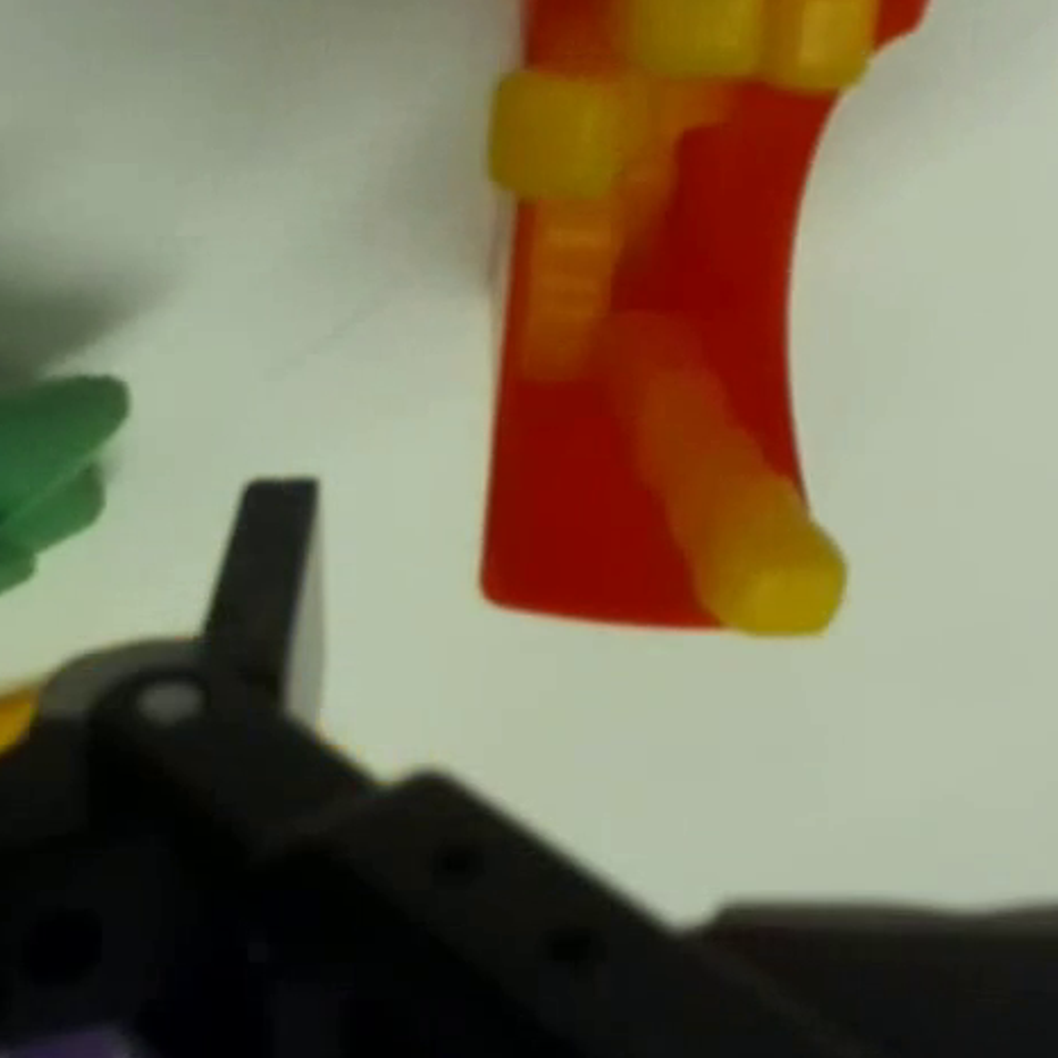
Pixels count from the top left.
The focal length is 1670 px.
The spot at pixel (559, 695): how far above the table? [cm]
It's 0.0 cm up.
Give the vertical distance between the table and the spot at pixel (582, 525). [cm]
Its height is 5.8 cm.
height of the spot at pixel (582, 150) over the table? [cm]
It's 4.6 cm up.
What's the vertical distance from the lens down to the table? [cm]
It's 21.7 cm up.
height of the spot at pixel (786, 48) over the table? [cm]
It's 4.8 cm up.
